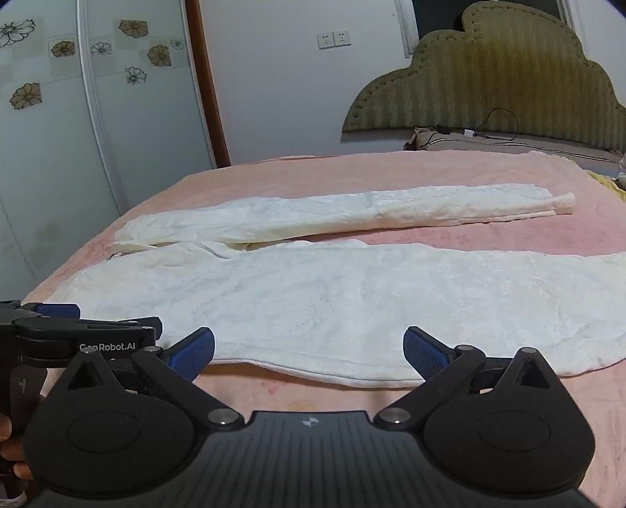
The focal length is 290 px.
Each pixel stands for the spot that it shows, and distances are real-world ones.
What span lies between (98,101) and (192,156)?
0.690m

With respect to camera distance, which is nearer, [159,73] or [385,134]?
[159,73]

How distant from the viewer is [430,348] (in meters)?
0.103

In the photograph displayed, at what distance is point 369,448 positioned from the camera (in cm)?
4.6

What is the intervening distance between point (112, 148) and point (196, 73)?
0.795 m

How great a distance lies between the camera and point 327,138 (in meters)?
1.469

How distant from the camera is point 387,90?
4.049 feet

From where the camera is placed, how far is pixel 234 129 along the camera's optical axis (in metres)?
1.541

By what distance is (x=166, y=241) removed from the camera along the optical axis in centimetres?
37.0

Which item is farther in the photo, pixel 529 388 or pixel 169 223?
pixel 169 223

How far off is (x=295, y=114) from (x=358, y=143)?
1.233 feet

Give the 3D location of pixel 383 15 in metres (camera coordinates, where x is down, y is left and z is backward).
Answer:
(-1.260, -0.376, -1.057)

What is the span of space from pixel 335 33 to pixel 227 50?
1.998 feet

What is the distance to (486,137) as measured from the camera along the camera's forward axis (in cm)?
118.2

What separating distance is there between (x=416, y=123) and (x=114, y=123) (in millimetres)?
1371

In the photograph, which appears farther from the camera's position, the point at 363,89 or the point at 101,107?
the point at 363,89

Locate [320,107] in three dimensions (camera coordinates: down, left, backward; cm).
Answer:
(-81.4, -5.4, -138.5)

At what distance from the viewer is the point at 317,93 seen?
1349 millimetres

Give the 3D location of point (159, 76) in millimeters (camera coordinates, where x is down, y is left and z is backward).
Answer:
(-887, 719, -1047)

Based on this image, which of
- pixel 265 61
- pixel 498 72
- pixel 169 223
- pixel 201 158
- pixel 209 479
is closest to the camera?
pixel 209 479

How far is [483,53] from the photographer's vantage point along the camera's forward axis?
3.237ft

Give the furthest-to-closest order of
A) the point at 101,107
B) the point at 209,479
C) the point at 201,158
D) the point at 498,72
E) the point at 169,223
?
the point at 201,158, the point at 498,72, the point at 101,107, the point at 169,223, the point at 209,479

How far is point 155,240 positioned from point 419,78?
140.0 centimetres
